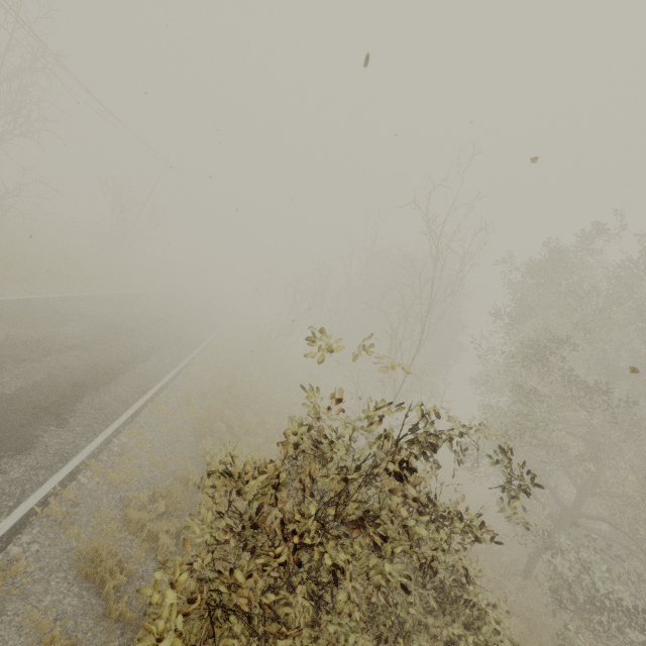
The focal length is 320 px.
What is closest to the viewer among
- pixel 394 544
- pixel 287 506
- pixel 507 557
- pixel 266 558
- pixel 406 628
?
pixel 266 558

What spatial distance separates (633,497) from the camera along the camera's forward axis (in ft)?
35.6

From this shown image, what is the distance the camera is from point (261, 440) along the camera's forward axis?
12914 millimetres

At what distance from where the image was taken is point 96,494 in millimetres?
7246

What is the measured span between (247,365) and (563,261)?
1908cm

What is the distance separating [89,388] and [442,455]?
2702cm

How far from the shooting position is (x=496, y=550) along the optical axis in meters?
14.9

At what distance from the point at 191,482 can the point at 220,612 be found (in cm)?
579

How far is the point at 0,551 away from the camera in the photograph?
527 cm

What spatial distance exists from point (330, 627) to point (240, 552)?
288 cm

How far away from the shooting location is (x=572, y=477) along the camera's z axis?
1404cm

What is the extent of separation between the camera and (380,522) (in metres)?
3.30

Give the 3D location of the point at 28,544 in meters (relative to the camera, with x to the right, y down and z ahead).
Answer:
(-5.11, 3.85, 5.61)

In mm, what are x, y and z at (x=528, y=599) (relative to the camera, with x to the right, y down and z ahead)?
(7870, 10577, 12375)

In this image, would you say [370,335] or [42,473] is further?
[42,473]

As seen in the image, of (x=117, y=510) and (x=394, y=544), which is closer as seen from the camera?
(x=394, y=544)

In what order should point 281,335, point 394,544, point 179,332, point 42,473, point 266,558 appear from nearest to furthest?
point 266,558
point 394,544
point 42,473
point 179,332
point 281,335

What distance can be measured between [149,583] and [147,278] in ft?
114

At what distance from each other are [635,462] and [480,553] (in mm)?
7524

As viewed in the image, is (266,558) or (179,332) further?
(179,332)

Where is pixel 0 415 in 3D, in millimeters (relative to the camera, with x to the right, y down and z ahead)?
(-7551, 2162, 7562)

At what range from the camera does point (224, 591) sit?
118 inches

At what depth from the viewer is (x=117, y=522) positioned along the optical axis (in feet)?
21.9
